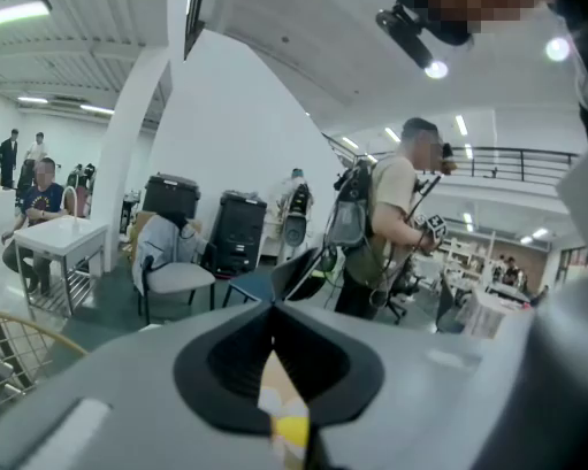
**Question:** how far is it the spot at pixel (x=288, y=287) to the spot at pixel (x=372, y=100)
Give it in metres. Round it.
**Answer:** approx. 7.42 metres

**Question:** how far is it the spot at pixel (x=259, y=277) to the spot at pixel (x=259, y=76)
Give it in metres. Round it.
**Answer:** approx. 3.09 metres

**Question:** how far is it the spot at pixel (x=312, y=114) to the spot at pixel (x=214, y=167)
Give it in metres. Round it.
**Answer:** approx. 7.06 metres

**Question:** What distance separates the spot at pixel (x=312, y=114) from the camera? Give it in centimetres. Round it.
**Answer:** approx. 705 centimetres

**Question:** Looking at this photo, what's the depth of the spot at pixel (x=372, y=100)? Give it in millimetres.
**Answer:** approx. 5237 millimetres

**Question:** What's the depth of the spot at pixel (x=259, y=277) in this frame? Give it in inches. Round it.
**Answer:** approx. 52 inches

